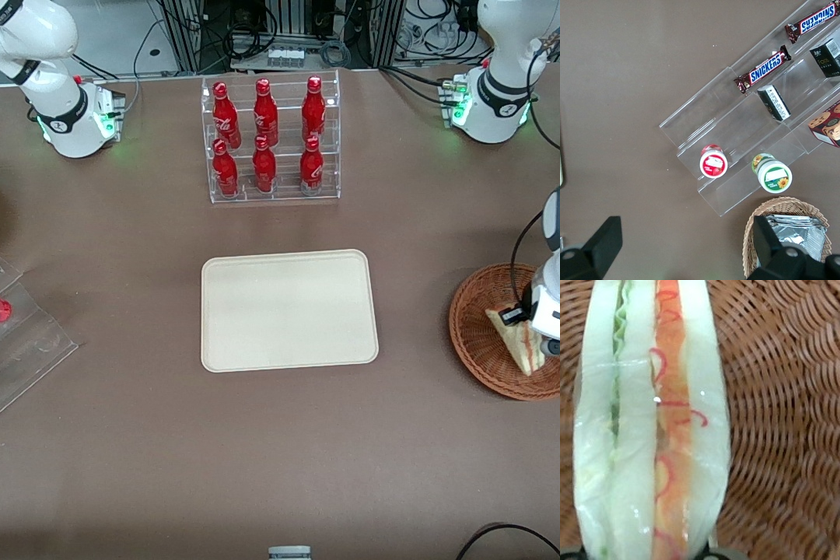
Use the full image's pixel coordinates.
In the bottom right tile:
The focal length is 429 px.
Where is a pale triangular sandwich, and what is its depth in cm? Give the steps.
Position in the image: (651, 442)
Edges: (573, 450), (730, 450)
Apparent size = 730 - 573 = 157 px
Physical size ≈ 5.1 cm
Depth = focal length * physical size / apparent size = 429 * 5.1 / 157 = 13.9 cm
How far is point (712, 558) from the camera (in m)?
0.12
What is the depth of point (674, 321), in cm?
16.3
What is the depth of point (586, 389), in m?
0.15
